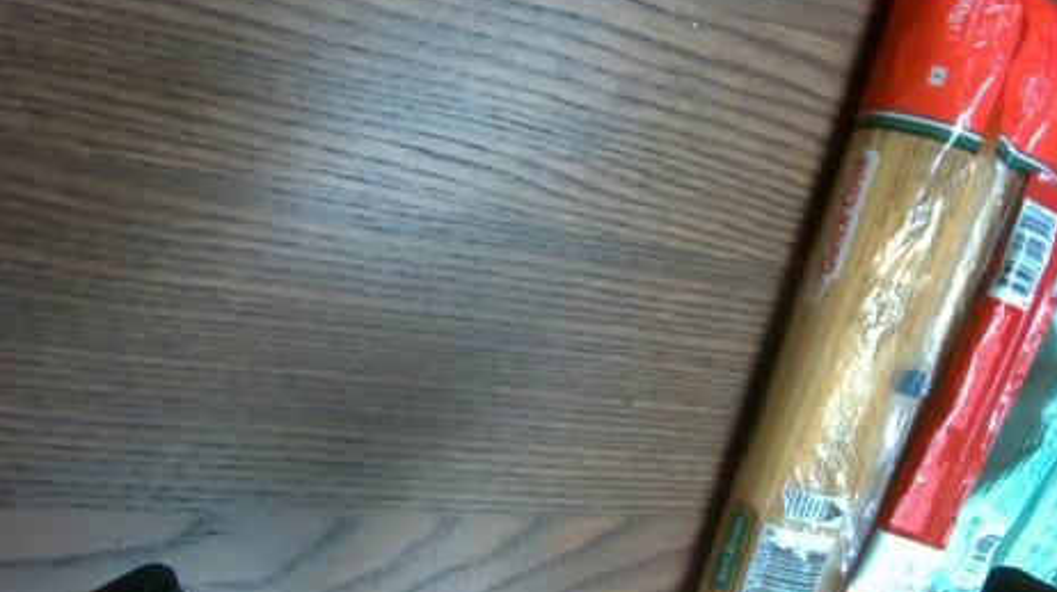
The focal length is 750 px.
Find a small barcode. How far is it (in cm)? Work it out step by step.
Location: (1030, 248)
Opposite edges: (1009, 303), (1044, 209)
Span in pixels = sqrt((1044 - 1009)^2 + (303 - 209)^2) = 100 px
True span ≈ 3.2 cm
Distance = focal length * true span / span in pixels = 750 * 3.2 / 100 = 24.0 cm
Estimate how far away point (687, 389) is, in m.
0.249
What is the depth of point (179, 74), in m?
0.177
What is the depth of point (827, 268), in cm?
23.8
